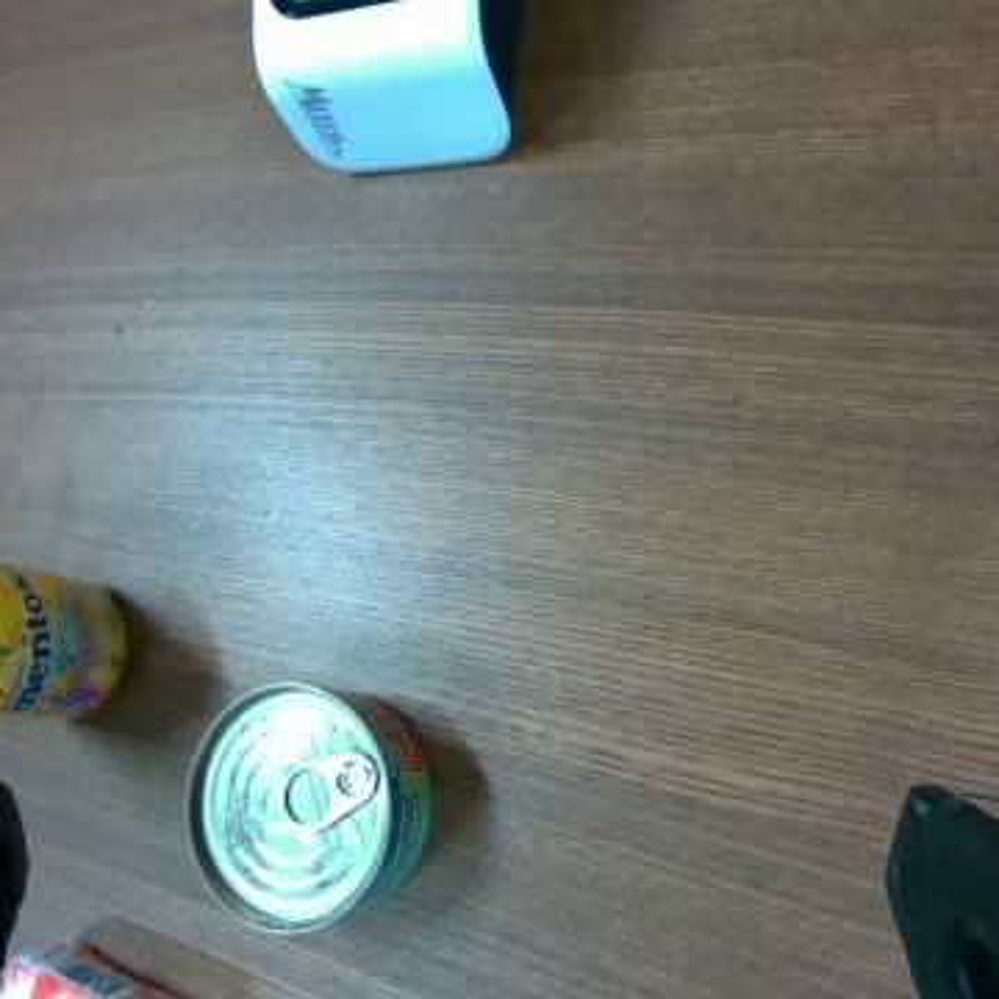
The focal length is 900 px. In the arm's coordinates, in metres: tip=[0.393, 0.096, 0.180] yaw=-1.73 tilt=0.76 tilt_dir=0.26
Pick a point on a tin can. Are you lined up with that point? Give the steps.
Tin can: at (309, 781)
Where the gripper would land if it went straight down: (691, 767)
Gap right in the image ≈ -0.114 m
Gap up in the image ≈ -0.005 m
Image right, in the arm's axes = (cos(yaw), sin(yaw)) = (cos(-1.73), sin(-1.73)) = (-0.159, -0.987)
Image up, in the arm's axes = (-sin(yaw), cos(yaw)) = (0.987, -0.159)
Move = gap right × image right + gap up × image up = -0.114 × (-0.159, -0.987) + (-0.005) × (0.987, -0.159) = (0.013, 0.113) m
Target = tip + move = (0.393, 0.096) + (0.013, 0.113) = (0.406, 0.209) m
Distance to move = √(0.013² + 0.113²) = 0.114 m
Lined up (within 0.02 m)? 0.114 ≥ 0.02, so no
